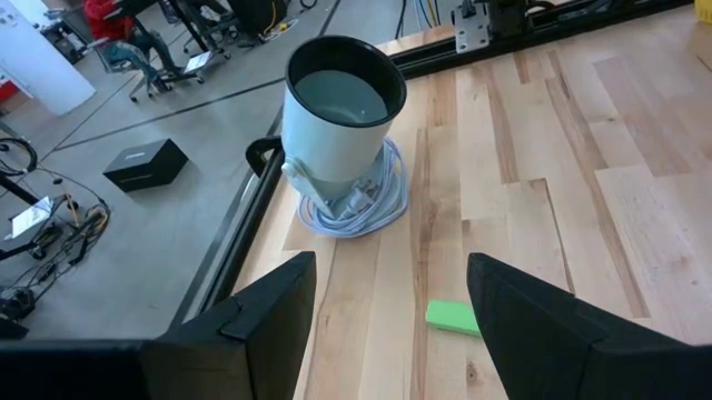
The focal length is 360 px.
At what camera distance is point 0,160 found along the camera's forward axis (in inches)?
110.78

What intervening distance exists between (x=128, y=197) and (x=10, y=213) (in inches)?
51.73

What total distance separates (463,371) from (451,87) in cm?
41.9

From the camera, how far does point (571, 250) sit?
314 mm

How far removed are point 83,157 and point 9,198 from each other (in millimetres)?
746

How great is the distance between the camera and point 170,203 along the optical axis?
96.88 inches

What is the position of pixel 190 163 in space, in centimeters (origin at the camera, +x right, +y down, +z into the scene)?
(-128.7, -30.3, 274.4)

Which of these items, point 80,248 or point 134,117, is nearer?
point 80,248

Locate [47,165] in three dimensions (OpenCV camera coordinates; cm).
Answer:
(-320.7, -39.6, 366.4)

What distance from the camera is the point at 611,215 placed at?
12.64 inches

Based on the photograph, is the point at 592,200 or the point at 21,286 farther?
the point at 21,286

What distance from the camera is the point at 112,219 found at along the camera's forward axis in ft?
8.60

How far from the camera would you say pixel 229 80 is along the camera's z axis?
3.63 m

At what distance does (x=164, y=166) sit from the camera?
2610 millimetres

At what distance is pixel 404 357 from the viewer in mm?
308

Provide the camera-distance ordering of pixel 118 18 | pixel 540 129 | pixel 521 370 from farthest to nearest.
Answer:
pixel 118 18
pixel 540 129
pixel 521 370

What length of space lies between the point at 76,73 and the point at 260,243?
5.36m

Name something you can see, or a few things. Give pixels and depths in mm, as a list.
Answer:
- block [450, 319]: 307 mm
